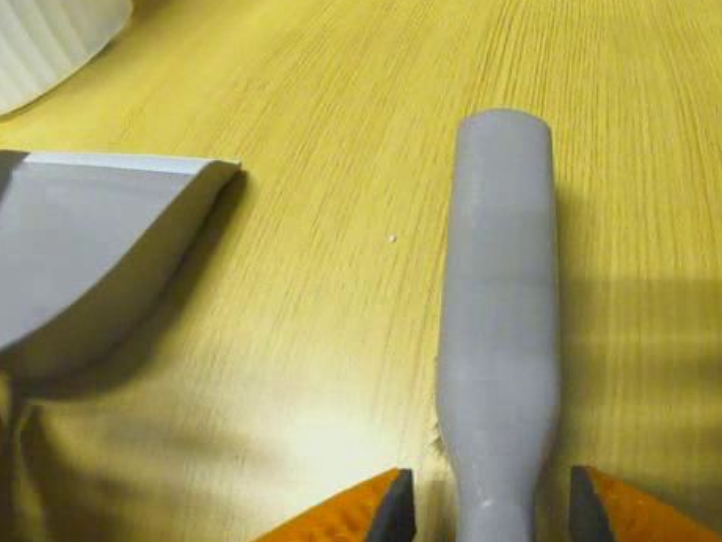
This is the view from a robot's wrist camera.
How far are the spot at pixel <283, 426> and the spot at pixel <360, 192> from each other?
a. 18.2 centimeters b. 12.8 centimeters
b.
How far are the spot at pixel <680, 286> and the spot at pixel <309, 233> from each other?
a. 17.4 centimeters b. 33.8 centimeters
a.
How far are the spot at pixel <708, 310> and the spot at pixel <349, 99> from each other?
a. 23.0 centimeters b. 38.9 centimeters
a.
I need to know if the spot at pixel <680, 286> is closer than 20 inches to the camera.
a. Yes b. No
a.
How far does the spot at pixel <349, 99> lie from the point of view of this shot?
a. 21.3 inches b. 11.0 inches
b.
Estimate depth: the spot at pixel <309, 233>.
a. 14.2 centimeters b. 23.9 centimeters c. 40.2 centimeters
b.
